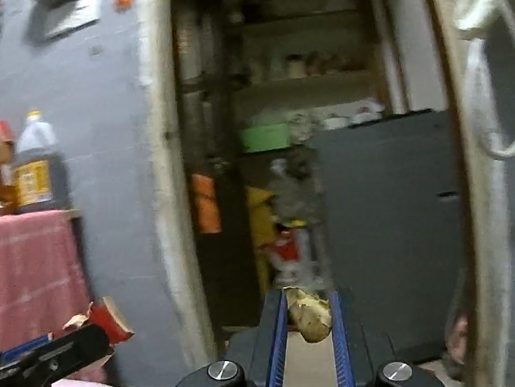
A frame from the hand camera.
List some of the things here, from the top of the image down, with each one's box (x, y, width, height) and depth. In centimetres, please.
1. large plastic oil jug: [13, 111, 58, 102], 67.6 cm
2. green plastic box: [240, 123, 50, 30], 186.2 cm

